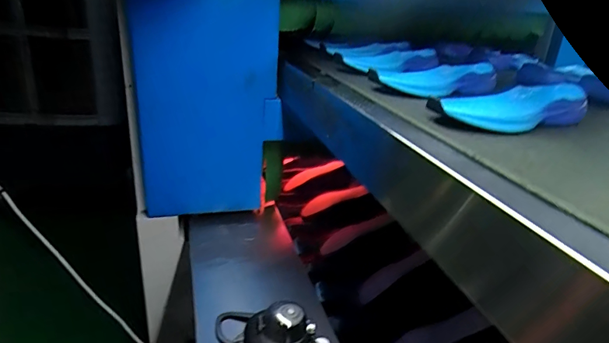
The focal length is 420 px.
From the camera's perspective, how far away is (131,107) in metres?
0.842

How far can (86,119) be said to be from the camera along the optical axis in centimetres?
159.7

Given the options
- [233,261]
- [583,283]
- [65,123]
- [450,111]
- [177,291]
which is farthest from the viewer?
[65,123]

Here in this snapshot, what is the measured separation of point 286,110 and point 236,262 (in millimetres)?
350

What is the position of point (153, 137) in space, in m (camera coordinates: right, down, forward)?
(-0.348, -0.079, 0.965)

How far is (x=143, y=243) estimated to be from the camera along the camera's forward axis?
94.0cm

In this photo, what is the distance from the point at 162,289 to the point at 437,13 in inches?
38.74

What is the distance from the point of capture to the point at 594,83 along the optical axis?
0.739 metres

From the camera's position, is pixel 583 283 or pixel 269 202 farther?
pixel 269 202

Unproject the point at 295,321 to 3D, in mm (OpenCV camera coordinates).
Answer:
(-10, 168, 467)

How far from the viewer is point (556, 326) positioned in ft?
2.178

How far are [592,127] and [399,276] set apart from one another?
0.453 m

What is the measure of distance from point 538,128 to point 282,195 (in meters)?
0.787

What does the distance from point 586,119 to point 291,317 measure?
52.1 cm

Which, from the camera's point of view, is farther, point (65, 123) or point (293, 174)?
point (65, 123)

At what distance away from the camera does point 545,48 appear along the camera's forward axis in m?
1.205

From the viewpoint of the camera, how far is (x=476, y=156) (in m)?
0.442

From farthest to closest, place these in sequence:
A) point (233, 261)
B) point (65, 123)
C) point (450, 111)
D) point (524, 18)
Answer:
1. point (65, 123)
2. point (524, 18)
3. point (233, 261)
4. point (450, 111)

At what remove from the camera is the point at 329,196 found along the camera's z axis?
1.180m

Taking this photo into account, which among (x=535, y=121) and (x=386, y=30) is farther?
(x=386, y=30)

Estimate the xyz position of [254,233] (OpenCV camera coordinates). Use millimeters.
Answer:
(-119, 145, 984)

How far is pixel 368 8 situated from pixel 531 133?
0.622m

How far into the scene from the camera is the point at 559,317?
667 mm
